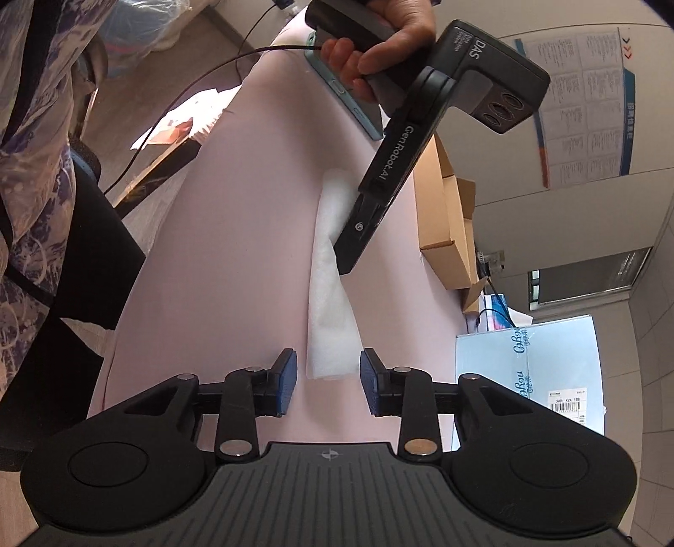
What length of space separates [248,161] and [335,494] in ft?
0.600

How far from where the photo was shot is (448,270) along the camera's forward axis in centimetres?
48.2

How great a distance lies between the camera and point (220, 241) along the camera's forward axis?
154mm

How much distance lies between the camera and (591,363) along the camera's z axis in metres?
0.380

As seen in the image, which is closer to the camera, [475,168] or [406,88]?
[406,88]

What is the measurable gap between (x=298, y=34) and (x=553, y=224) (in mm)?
2635

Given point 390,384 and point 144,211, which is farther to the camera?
point 144,211

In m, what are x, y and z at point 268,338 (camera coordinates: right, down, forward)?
(-0.032, 0.031, 0.168)

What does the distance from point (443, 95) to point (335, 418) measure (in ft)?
0.688

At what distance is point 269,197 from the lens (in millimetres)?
191

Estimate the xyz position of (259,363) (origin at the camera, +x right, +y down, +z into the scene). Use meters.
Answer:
(-0.035, 0.043, 0.159)

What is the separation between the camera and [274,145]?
0.204 m

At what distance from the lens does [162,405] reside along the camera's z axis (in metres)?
0.075

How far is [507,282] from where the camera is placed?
297.2 centimetres

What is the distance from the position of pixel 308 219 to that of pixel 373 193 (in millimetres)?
65

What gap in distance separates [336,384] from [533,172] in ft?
7.122

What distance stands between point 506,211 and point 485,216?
174 millimetres

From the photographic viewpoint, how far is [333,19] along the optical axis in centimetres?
16.3

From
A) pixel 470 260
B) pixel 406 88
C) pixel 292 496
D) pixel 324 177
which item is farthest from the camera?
pixel 470 260

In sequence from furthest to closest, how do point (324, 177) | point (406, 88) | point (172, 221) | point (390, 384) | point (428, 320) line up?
point (428, 320) → point (324, 177) → point (406, 88) → point (172, 221) → point (390, 384)

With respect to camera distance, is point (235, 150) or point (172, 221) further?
point (235, 150)

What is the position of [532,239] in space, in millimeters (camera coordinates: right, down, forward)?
(1780, -361, 2287)

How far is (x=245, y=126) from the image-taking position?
18.3 centimetres
